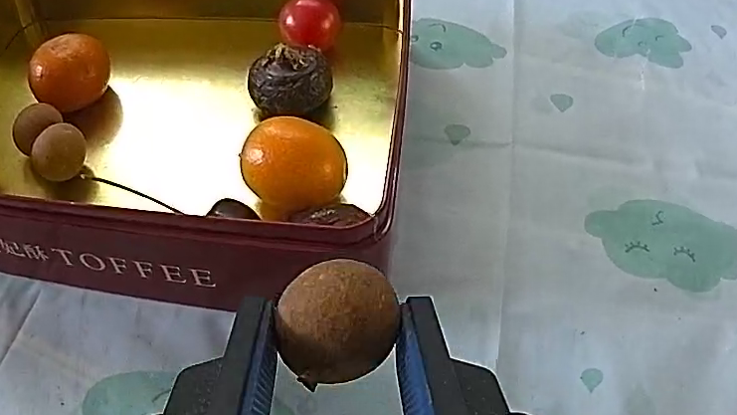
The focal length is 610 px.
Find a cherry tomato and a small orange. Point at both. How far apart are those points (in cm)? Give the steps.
Cherry tomato: at (307, 20), depth ≈ 29.3 cm
Small orange: at (290, 159), depth ≈ 22.1 cm
Difference in the image plane ≈ 6.8 cm
Depth difference = 29.3 − 22.1 = 7.2 cm
Total distance = √(difference in the image plane² + depth difference²) = √(6.8² + 7.2²) = 9.9 cm
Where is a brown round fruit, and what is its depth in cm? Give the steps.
Location: (340, 308)
Edge pixels: (278, 333), (397, 308)
Span in pixels = √((397 − 278)² + (333 − 308)²) = 122 px
Actual span ≈ 2.3 cm
Depth = focal length × actual span ÷ span in pixels = 610 × 2.3 ÷ 122 = 11.5 cm
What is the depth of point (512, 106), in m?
0.279
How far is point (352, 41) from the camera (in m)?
0.315
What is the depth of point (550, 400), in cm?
18.1
